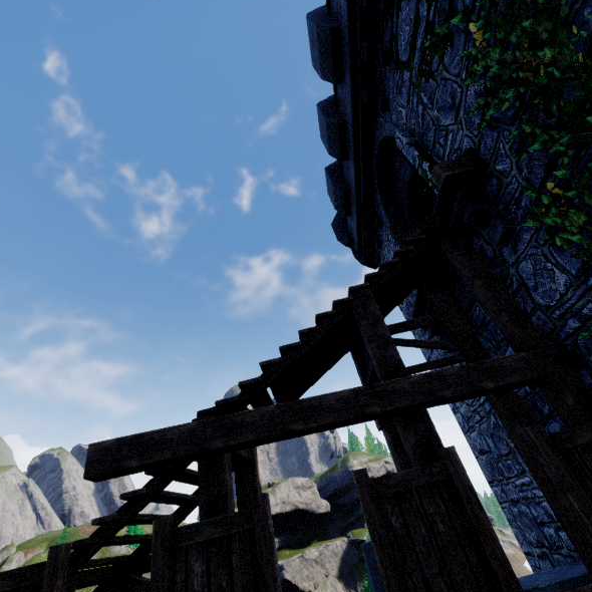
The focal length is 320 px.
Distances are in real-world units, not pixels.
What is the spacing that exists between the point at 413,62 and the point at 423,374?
5.89 meters

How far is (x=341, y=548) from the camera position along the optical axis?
66287 mm

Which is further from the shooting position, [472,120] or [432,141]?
[432,141]

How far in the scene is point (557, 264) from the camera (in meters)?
4.26

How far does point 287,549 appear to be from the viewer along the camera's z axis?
65662 millimetres

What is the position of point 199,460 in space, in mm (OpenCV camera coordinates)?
(-1254, 2114, 4158)

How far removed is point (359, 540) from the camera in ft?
218

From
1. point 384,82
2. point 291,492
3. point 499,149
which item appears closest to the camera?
point 499,149

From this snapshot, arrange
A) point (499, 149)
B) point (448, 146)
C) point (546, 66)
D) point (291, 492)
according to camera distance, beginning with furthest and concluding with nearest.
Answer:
point (291, 492) > point (448, 146) > point (499, 149) > point (546, 66)

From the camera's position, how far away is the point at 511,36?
12.5 ft

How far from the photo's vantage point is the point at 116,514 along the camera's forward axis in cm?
389

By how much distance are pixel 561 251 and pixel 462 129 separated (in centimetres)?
258

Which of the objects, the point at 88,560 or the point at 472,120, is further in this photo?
the point at 472,120

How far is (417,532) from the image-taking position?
306 cm

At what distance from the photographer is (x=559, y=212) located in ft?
12.6

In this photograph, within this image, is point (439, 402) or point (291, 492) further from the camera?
point (291, 492)

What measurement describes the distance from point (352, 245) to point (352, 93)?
6.81m

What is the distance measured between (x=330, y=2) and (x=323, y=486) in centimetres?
8795

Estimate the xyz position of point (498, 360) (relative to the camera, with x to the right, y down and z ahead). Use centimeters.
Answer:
(273, 87, 442)

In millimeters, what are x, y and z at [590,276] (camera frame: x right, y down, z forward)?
(3452, -235, 3843)

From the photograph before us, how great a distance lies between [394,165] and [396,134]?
242cm

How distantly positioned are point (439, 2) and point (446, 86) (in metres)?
1.16

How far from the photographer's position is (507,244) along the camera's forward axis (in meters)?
5.11
